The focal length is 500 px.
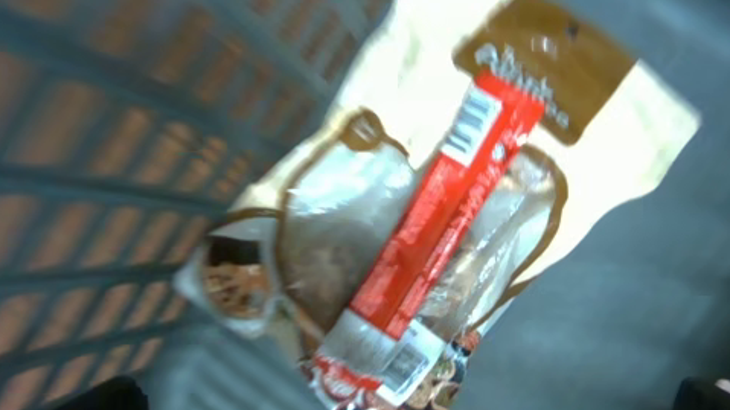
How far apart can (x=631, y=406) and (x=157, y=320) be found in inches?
9.35

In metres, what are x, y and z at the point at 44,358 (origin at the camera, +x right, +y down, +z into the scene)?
(-0.121, 0.059, 0.193)

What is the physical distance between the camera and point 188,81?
16.9cm

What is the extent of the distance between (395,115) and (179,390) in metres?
0.191

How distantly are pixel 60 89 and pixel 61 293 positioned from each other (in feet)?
0.271

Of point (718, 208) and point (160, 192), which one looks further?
point (718, 208)

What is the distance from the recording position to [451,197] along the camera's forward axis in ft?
0.734

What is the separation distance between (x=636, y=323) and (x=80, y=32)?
0.249 metres

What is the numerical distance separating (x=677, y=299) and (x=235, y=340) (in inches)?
9.02

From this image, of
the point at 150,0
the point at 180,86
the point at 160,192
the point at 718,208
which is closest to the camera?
the point at 150,0

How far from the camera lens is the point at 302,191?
0.816 feet

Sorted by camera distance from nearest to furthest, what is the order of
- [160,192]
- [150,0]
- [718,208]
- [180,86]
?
[150,0] < [180,86] < [160,192] < [718,208]

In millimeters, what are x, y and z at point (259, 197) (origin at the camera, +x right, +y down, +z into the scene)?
(-51, -3, 249)

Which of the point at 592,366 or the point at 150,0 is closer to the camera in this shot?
the point at 150,0

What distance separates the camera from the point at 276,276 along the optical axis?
9.50 inches

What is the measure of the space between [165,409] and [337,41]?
215 millimetres

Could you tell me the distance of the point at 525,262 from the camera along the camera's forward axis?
0.232 meters

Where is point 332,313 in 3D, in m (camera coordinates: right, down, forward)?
(-0.015, 0.051, 0.231)

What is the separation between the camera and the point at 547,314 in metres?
0.239

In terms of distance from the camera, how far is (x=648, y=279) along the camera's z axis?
230 millimetres

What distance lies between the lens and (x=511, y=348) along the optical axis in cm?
24.2

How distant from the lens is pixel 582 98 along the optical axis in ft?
0.755
